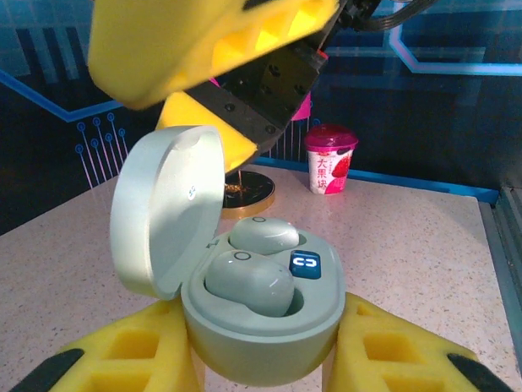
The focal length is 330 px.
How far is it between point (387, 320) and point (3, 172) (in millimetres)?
631

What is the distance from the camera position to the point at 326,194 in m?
0.612

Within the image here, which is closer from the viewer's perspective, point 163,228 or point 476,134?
point 163,228

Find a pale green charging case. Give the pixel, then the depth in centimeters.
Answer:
[267, 332], 6.3 centimeters

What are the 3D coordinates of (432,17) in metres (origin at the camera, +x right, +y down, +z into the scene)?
(0.288, -0.301, 0.550)

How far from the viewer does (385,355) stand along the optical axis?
0.069 meters

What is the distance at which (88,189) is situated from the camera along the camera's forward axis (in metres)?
0.666

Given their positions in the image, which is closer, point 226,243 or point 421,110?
point 226,243

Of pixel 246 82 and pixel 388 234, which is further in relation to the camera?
pixel 388 234

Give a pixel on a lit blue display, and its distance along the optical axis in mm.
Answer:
(305, 264), 87 mm

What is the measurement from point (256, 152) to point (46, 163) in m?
0.551

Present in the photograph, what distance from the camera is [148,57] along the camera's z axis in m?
0.070

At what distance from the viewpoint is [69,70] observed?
59.0 centimetres

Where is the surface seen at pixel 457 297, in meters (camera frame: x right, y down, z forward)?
(0.226, 0.117, 0.377)

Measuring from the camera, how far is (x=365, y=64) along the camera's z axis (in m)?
0.625

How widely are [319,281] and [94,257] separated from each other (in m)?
0.467

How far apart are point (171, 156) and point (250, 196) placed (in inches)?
19.08

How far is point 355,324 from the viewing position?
7.0 cm

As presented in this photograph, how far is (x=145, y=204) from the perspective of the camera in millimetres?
60
